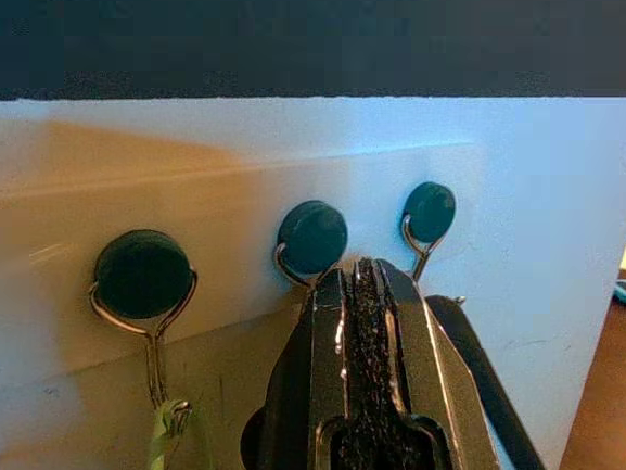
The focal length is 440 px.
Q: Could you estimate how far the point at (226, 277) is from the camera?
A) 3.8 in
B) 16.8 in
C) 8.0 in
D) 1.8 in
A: A
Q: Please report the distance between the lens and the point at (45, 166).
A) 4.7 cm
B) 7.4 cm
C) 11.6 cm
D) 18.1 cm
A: B
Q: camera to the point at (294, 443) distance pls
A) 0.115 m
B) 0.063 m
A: B
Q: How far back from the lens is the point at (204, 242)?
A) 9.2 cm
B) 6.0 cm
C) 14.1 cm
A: A
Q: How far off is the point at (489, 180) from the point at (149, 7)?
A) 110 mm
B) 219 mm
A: A
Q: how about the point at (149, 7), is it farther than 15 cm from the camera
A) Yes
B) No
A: B
